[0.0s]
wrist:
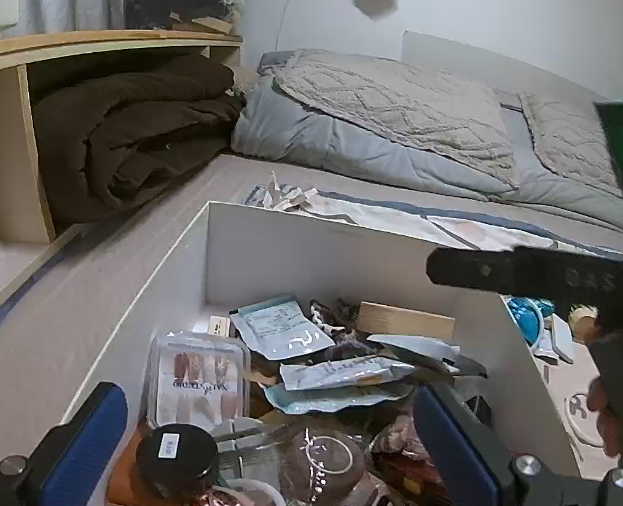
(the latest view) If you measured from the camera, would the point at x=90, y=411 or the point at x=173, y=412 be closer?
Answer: The point at x=90, y=411
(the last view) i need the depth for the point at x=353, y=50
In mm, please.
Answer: 1178 millimetres
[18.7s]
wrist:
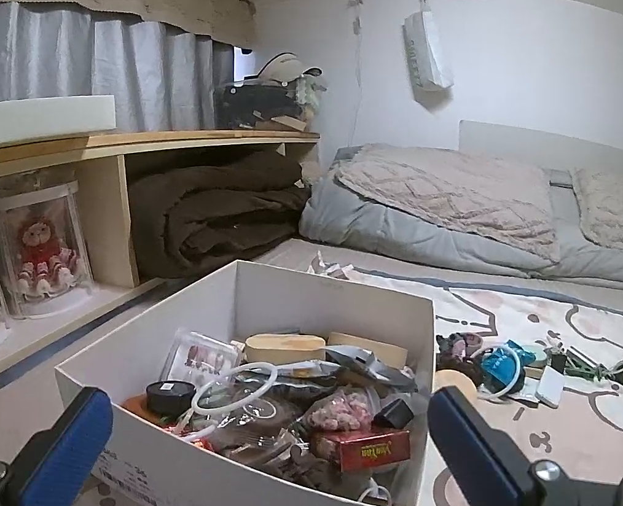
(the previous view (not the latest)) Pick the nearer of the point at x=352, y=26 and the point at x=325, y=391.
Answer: The point at x=325, y=391
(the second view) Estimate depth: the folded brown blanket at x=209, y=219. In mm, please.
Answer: 692 millimetres
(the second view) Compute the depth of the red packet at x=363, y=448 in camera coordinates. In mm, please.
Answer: 235 millimetres
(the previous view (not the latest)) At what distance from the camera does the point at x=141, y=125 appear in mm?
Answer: 475 millimetres
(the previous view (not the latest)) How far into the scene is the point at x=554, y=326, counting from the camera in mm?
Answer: 427 millimetres
